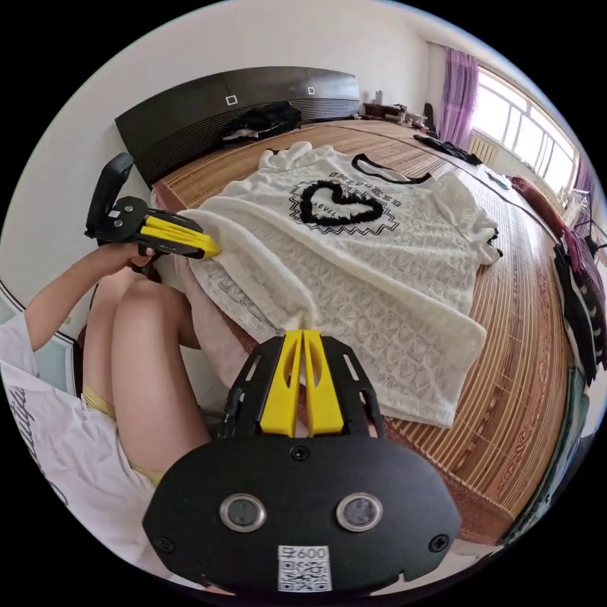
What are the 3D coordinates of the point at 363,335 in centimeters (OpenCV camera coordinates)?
(7.6, 2.9, 22.0)

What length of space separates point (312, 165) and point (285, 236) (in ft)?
1.034

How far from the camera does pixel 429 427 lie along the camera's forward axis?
0.534 feet

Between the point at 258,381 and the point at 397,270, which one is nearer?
the point at 258,381

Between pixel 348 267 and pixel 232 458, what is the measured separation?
25.7cm

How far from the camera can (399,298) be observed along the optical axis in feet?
0.756

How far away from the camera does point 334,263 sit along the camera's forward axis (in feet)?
0.869

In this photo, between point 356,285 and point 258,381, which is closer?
point 258,381

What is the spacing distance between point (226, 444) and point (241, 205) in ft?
1.394

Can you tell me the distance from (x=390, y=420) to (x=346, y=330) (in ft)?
0.414

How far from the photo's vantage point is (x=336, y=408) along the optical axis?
0.065 metres

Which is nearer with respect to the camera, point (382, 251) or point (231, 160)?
point (382, 251)

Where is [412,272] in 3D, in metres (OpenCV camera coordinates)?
(0.161, -0.060, 0.232)

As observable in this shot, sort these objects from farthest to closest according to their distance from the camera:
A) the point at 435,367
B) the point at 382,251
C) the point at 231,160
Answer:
the point at 231,160, the point at 382,251, the point at 435,367

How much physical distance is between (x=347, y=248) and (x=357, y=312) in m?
0.103

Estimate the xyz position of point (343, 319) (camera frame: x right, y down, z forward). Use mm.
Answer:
(51, 9, 232)

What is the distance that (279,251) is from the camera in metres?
0.290

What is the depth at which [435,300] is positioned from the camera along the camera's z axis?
0.684 feet

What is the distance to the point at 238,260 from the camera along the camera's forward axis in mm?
284

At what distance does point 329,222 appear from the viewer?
30.9 centimetres

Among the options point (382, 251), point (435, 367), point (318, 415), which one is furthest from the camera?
point (382, 251)

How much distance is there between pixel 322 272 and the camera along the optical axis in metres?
0.264

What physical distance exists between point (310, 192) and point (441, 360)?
1.366 feet
